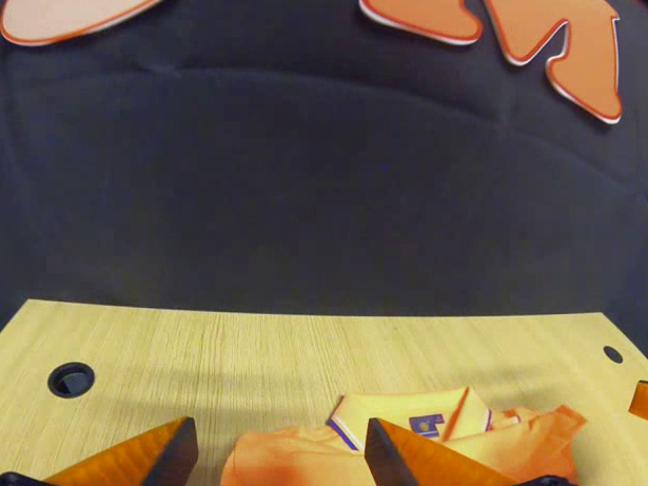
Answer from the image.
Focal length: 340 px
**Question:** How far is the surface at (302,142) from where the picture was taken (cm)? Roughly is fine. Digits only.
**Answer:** 31

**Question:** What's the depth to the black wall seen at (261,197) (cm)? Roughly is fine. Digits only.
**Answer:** 33

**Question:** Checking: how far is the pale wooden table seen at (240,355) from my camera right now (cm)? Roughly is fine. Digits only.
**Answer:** 34

